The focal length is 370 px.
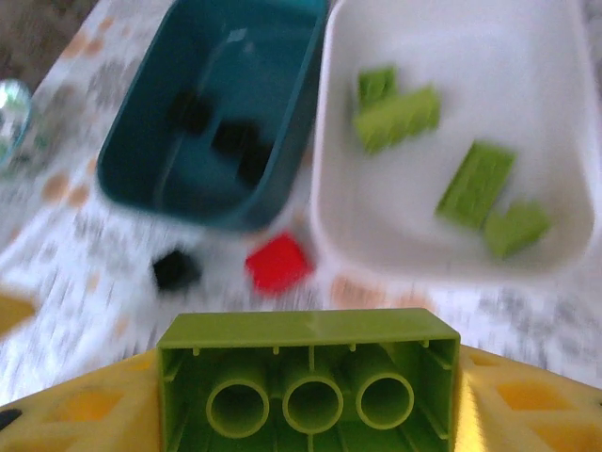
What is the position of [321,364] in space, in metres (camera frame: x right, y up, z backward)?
(0.004, -0.032, -0.086)

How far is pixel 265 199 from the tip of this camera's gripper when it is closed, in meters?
0.183

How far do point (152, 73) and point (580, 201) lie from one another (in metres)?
0.350

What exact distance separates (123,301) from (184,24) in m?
0.273

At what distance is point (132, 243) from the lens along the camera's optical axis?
1.157 feet

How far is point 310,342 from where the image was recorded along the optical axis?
3.06 inches

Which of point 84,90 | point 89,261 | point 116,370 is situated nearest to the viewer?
point 116,370

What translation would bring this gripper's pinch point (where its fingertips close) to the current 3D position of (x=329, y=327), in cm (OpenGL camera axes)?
(0.5, 1.2, 0.9)

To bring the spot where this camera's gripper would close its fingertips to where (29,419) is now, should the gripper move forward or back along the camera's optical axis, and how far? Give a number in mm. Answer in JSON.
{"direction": "back", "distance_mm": 33}

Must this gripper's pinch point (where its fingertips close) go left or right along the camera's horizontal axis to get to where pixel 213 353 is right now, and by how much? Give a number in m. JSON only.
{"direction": "left", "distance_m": 0.023}

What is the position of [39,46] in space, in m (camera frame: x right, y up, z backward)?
(-0.391, 0.265, -0.538)

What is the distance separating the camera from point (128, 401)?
66 millimetres

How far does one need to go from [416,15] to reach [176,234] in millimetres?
284

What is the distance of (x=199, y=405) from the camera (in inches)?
3.45

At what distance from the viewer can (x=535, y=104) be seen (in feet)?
0.899

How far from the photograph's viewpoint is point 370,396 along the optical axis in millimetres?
90

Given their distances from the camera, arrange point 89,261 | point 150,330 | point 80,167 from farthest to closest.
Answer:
1. point 80,167
2. point 89,261
3. point 150,330

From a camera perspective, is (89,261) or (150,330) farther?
(89,261)

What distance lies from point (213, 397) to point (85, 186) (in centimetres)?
39.5

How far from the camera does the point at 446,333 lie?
0.261 ft

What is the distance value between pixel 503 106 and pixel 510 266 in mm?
127

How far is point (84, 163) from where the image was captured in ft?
1.345

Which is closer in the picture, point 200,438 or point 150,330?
point 200,438

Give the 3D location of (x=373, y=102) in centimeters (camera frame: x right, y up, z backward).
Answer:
(5.7, 9.9, -29.5)

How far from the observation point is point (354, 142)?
0.307 m

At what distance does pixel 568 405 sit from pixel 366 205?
23.1 centimetres

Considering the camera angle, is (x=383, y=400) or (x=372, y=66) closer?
(x=383, y=400)
